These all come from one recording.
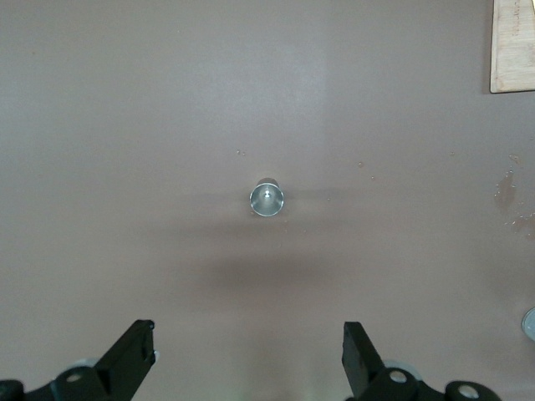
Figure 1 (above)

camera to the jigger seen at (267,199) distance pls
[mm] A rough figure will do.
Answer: roughly 507mm
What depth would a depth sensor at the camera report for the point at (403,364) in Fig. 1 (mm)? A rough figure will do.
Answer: roughly 648mm
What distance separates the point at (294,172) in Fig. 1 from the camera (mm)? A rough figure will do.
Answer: roughly 566mm
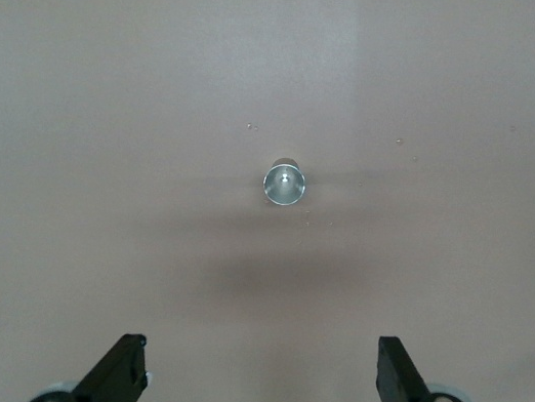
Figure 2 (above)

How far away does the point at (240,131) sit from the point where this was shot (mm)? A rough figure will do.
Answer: roughly 557mm
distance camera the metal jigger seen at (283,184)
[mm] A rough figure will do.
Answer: roughly 536mm
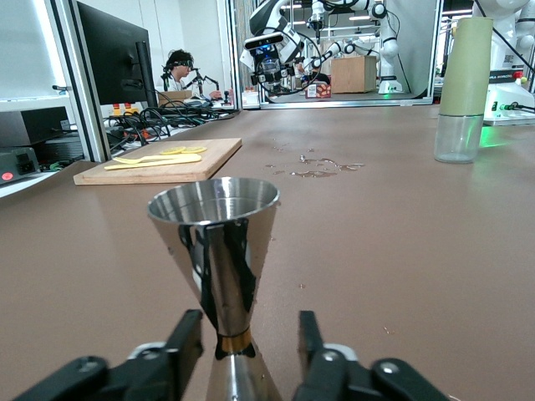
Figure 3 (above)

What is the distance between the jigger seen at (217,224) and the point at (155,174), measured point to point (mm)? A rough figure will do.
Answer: roughly 483mm
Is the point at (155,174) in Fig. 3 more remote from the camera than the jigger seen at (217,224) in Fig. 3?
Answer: yes
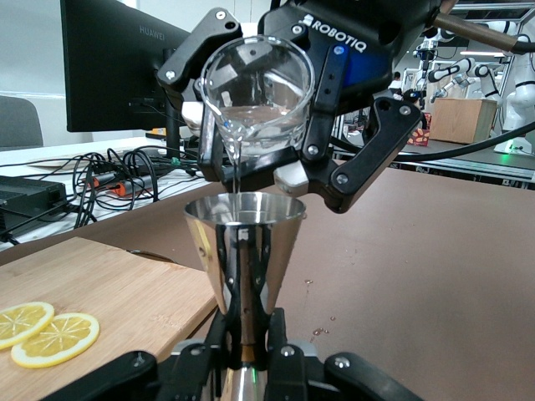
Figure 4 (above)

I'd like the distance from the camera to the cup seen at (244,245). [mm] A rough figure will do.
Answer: roughly 105mm
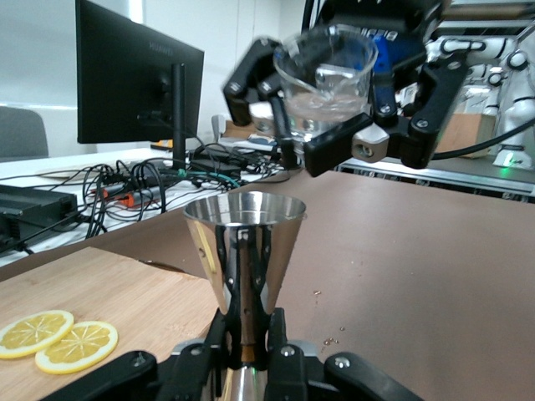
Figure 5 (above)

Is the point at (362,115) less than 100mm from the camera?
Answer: no
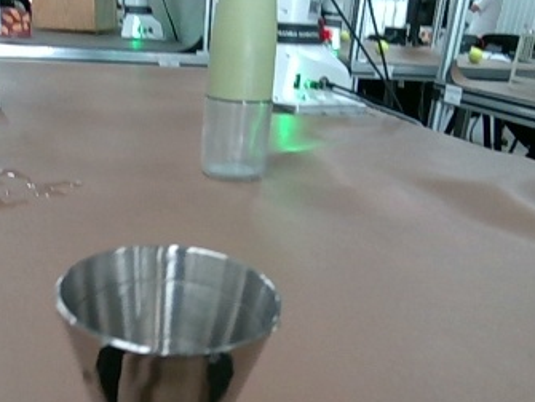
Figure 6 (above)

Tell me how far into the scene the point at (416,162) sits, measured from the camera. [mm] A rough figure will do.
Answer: roughly 844mm
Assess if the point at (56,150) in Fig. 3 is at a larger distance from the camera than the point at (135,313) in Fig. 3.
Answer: yes
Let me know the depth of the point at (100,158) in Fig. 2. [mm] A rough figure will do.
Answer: roughly 572mm
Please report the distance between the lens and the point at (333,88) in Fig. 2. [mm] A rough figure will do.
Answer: roughly 540mm
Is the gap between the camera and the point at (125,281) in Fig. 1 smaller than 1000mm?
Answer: yes
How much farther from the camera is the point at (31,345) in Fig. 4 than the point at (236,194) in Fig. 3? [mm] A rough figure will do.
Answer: 111mm
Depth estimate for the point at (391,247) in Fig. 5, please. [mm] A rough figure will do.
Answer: roughly 596mm
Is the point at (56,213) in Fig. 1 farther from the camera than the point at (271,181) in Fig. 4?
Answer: yes
